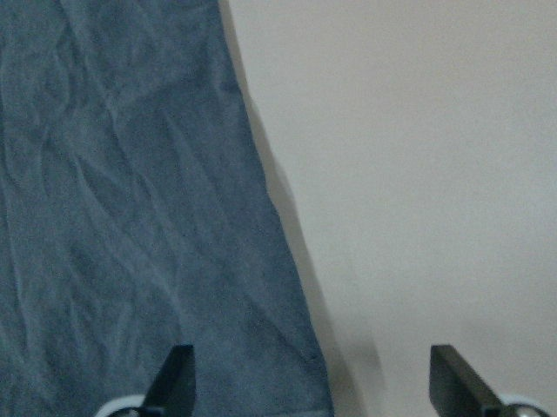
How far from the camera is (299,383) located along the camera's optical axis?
160 millimetres

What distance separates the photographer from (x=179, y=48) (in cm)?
20.2

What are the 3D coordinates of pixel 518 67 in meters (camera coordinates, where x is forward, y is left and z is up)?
(0.177, -0.106, 0.062)

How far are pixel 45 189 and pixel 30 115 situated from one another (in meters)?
0.043

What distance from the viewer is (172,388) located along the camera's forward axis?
0.358 ft

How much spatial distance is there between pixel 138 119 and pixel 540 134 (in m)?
0.181

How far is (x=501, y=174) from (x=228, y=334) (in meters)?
0.132

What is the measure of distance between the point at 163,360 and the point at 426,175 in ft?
0.450

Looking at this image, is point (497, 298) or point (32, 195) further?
point (32, 195)

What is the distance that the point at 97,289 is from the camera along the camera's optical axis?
0.592ft

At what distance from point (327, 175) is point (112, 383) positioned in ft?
0.426

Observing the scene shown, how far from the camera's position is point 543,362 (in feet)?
0.492

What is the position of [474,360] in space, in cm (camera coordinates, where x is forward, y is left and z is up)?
(15.4, -7.5, -5.9)

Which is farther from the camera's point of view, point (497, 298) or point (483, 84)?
point (483, 84)

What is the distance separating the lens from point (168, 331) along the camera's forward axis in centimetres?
17.2

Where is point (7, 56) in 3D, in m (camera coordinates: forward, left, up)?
(0.214, 0.146, 0.081)

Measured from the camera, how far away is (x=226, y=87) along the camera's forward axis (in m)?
0.193

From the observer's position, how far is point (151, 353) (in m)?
0.172

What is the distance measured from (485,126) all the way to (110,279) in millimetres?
178

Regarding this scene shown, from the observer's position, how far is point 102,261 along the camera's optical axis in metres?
0.183
